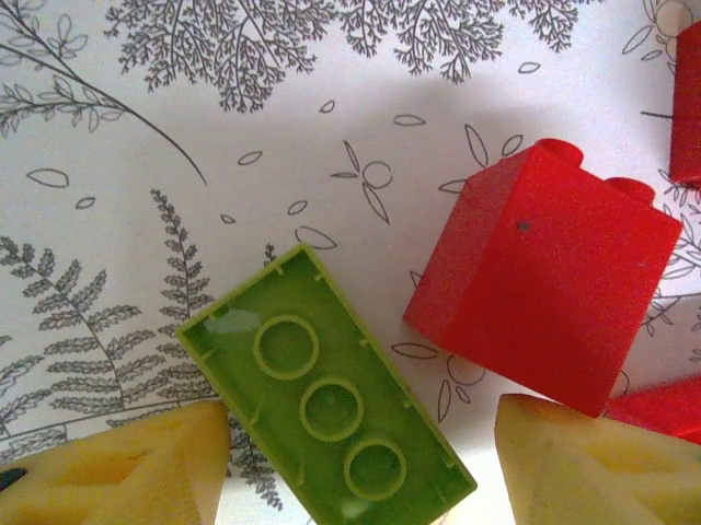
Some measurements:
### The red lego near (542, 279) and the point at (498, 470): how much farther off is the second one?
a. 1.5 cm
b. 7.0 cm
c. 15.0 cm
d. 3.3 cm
d.

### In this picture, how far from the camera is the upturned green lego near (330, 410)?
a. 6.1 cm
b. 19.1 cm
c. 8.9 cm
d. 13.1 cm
c.

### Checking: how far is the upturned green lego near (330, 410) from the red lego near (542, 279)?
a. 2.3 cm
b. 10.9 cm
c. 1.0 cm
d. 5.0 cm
d.

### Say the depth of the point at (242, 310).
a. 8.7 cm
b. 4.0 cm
a.

